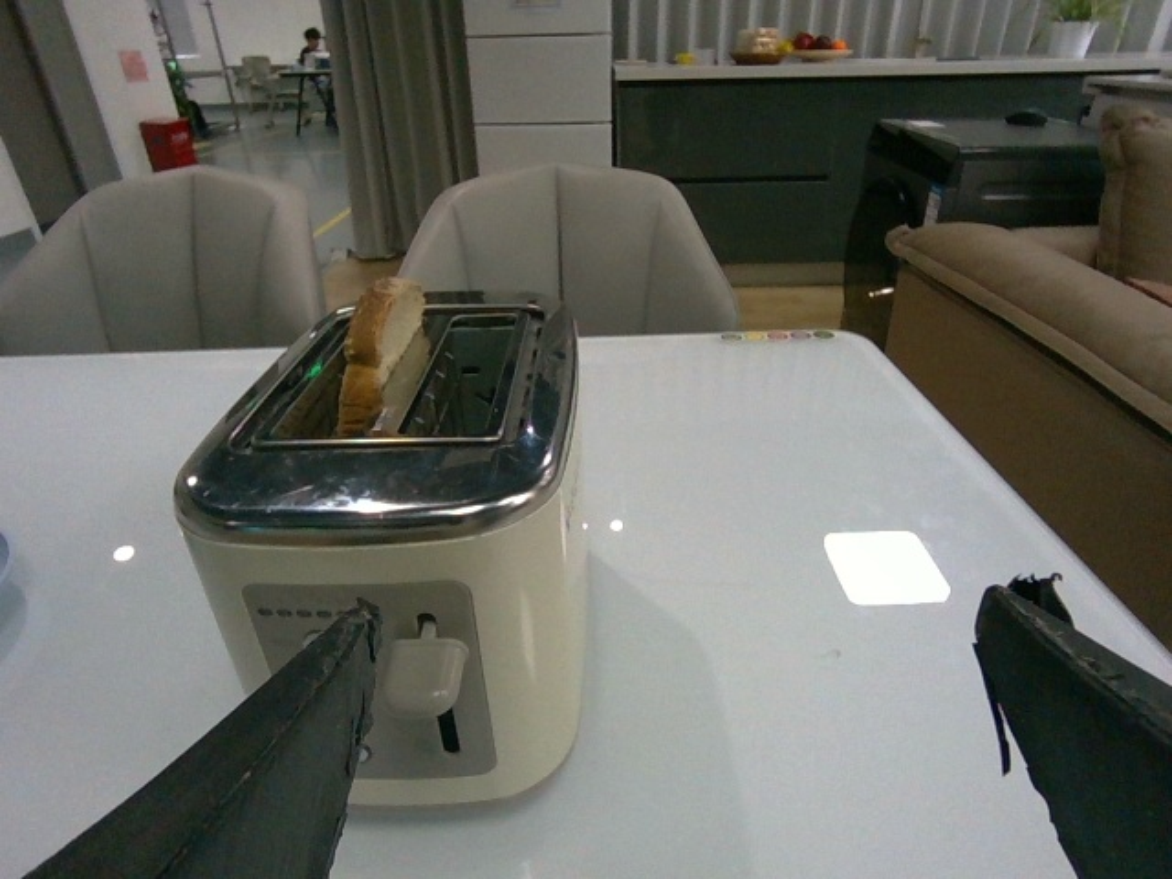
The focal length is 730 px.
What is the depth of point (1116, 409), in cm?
103.4
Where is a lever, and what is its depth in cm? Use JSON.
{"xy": [425, 674], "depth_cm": 25.0}
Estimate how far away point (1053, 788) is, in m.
0.09
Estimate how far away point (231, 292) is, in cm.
103.8
